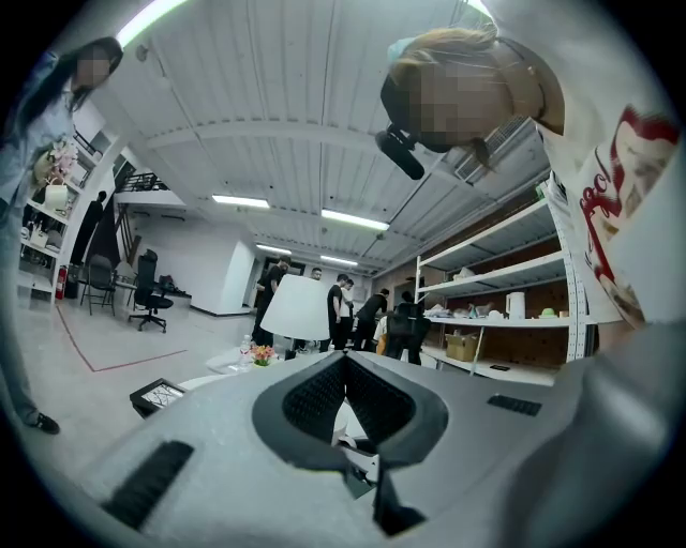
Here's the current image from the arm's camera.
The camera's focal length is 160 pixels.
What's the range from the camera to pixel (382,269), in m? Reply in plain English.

5.87 metres, roughly.

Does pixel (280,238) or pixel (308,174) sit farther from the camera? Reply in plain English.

Pixel (280,238).

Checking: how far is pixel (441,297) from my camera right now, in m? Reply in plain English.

The camera is 2.69 metres from pixel (441,297).

